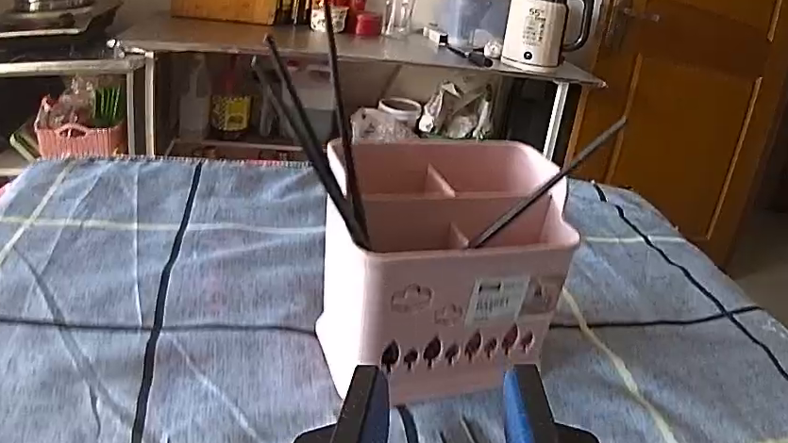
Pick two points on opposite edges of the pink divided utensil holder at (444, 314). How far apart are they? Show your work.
Physical span ≈ 17.3 cm
Opposite edges: (437, 396), (461, 142)
Apparent span = √((461 - 437)² + (396 - 142)²) = 255 px
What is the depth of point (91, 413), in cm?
28.8
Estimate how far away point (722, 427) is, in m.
0.370
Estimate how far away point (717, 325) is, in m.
0.494
